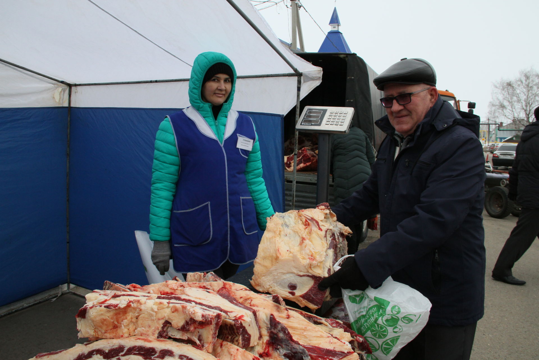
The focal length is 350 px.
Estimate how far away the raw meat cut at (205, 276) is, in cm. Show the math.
Edge pixels: (186, 280), (224, 280)
Physical size: about 17.4 cm
Apparent size = 224 - 186 = 38 px
Depth = focal length * physical size / apparent size = 350 * 17.4 / 38 = 160.3 cm
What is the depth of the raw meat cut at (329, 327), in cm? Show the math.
Edge pixels: (287, 306), (360, 353)
Physical size: about 34.5 cm
Apparent size = sqrt((360 - 287)^2 + (353 - 306)^2) = 87 px
Depth = focal length * physical size / apparent size = 350 * 34.5 / 87 = 138.8 cm
